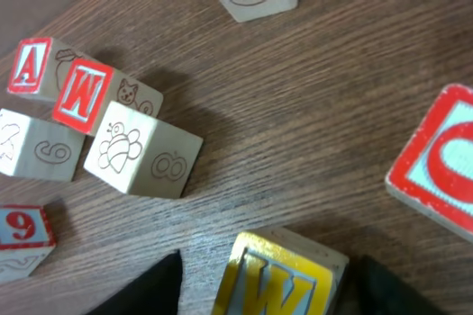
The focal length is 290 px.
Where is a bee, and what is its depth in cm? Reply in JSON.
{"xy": [121, 149], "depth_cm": 11.2}
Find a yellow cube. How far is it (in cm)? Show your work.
Position in the image: (285, 270)
Edge pixels: (226, 268), (332, 304)
Size in pixels = √((332 - 226)² + (304 - 268)²) = 112 px
Physical size ≈ 3.1 cm
Distance from the camera = focal length · physical size / size in pixels = 290 · 3.1 / 112 = 8.0 cm
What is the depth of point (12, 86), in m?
0.15
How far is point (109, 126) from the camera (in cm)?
11.6
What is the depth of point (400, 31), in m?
0.11
